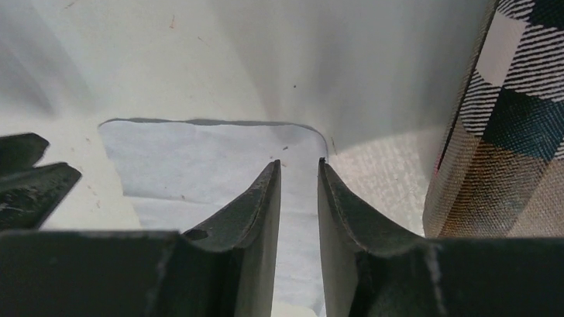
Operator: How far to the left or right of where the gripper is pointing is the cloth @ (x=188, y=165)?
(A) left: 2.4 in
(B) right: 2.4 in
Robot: A
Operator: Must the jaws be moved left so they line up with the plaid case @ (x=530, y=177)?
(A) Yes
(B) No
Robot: B
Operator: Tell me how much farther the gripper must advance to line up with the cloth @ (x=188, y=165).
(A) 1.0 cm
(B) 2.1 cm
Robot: B
